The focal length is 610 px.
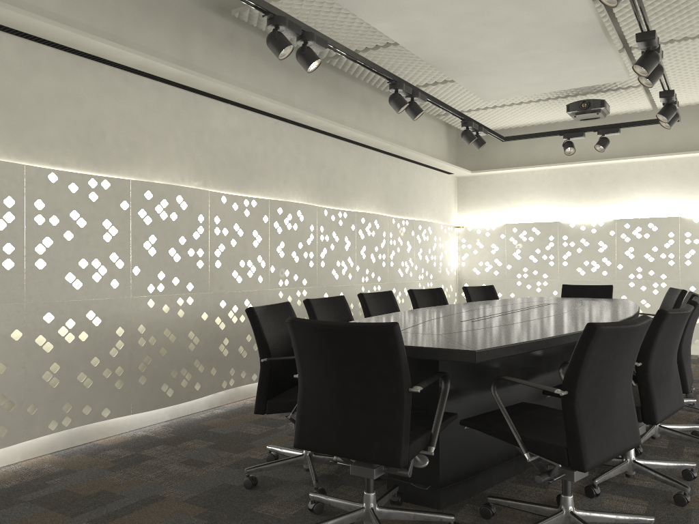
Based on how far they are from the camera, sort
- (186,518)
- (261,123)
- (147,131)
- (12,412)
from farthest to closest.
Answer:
(261,123) > (147,131) > (12,412) > (186,518)

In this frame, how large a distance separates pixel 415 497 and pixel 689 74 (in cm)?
444

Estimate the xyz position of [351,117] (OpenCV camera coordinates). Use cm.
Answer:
(2, -130, 545)

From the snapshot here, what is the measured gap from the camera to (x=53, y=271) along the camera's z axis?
296 centimetres

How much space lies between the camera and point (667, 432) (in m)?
3.06

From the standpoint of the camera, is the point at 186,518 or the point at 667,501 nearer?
the point at 186,518

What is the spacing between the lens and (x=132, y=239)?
3356mm

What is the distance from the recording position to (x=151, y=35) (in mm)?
3555

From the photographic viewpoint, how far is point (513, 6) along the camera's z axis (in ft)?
9.42

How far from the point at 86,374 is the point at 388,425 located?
194cm

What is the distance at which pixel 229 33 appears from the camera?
162 inches

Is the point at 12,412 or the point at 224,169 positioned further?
the point at 224,169

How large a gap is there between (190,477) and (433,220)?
15.8ft

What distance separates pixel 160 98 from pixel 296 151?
135 cm

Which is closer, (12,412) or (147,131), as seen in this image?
(12,412)

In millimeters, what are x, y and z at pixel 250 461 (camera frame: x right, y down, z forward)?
(-467, 945, 2865)

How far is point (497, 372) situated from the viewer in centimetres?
257

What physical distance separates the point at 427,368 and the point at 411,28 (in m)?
1.81

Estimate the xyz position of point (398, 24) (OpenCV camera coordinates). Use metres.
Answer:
(0.25, -1.21, 3.07)

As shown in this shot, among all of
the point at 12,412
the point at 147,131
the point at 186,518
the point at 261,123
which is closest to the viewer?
the point at 186,518

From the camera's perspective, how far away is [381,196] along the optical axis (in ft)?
19.3

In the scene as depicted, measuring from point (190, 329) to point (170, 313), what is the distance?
0.18 m

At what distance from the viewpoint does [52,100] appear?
9.95ft
